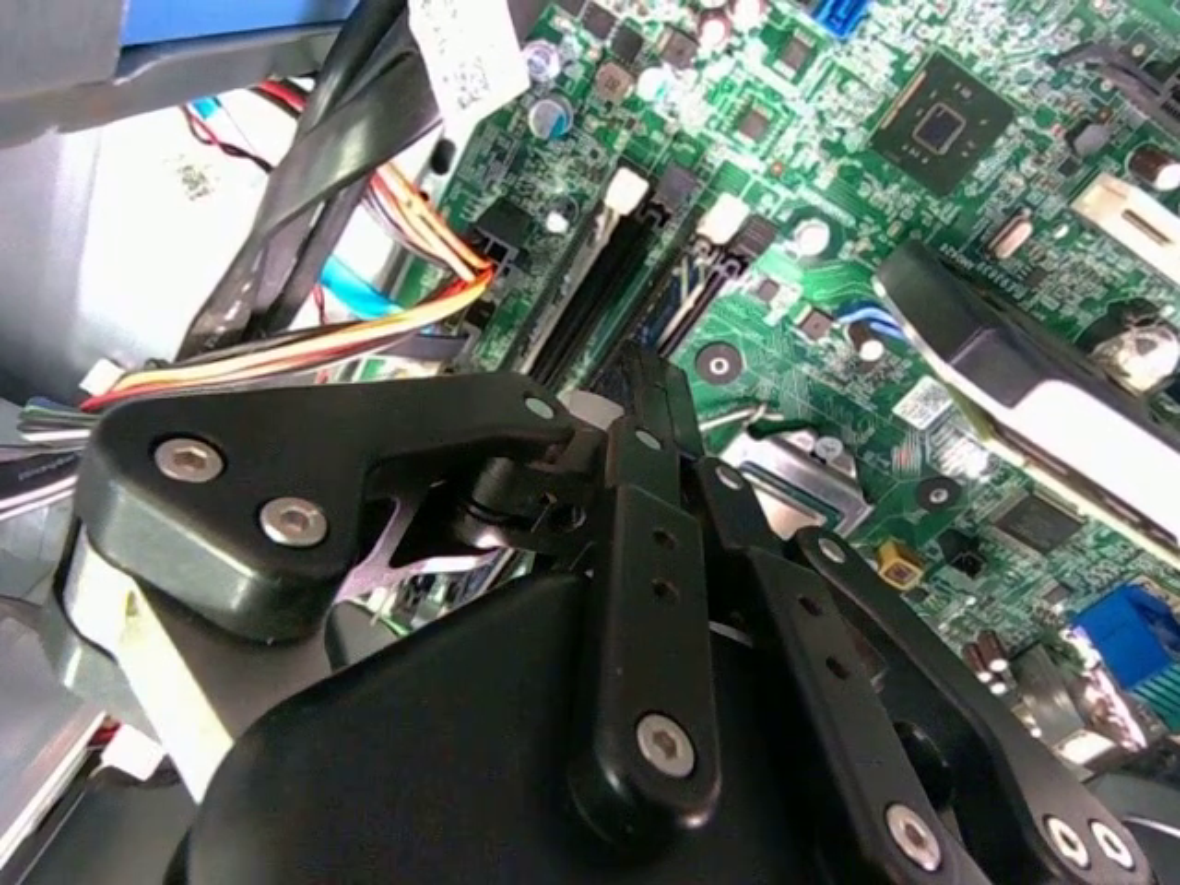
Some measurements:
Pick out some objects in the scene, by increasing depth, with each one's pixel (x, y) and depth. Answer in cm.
1. white paper tag: [474, 61], 9.1 cm
2. black cable: [364, 133], 10.1 cm
3. black cable: [334, 216], 12.8 cm
4. black cable: [225, 312], 13.4 cm
5. white plastic connector: [625, 192], 14.8 cm
6. black square chip: [627, 45], 15.0 cm
7. white plastic connector: [727, 216], 15.2 cm
8. black square chip: [946, 120], 15.3 cm
9. green motherboard: [957, 128], 15.4 cm
10. black square chip: [755, 124], 15.8 cm
11. black RAM slot: [629, 246], 16.6 cm
12. white paper tag: [926, 402], 19.0 cm
13. black square chip: [1035, 522], 20.4 cm
14. white plastic connector: [104, 375], 22.4 cm

